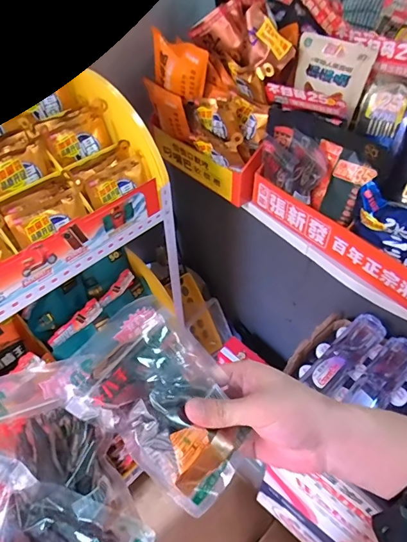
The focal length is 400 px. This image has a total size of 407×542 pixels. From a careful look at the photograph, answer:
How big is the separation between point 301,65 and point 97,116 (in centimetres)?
39.6

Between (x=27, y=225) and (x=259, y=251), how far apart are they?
1.801ft

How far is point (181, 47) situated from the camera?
0.803m

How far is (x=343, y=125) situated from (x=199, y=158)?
1.081 ft

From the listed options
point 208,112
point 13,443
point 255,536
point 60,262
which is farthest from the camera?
point 255,536

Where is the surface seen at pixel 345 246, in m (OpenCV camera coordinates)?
(0.274, -0.046, 0.763)

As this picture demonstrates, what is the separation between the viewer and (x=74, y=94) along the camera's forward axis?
2.656 feet

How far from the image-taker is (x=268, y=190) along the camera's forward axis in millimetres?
857

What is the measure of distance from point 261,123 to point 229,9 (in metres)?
0.251

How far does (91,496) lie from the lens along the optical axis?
30.7cm

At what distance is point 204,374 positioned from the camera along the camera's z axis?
36.1 centimetres

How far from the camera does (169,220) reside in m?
0.837

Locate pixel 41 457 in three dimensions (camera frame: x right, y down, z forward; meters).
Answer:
(-0.126, 0.145, 0.307)

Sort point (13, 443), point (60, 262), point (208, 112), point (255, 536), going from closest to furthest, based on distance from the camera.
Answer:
1. point (13, 443)
2. point (60, 262)
3. point (208, 112)
4. point (255, 536)

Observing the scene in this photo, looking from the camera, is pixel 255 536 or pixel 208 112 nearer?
pixel 208 112

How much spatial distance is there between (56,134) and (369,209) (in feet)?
1.825

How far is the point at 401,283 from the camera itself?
0.699 metres

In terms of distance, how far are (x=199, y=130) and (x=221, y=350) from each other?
1.915ft

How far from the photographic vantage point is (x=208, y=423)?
31.8 centimetres

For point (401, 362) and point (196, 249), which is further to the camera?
point (196, 249)

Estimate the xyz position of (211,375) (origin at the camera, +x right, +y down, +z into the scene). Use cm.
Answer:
(0.7, 9.5, 36.0)

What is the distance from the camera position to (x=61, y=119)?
0.748 m

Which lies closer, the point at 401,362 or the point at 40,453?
the point at 40,453
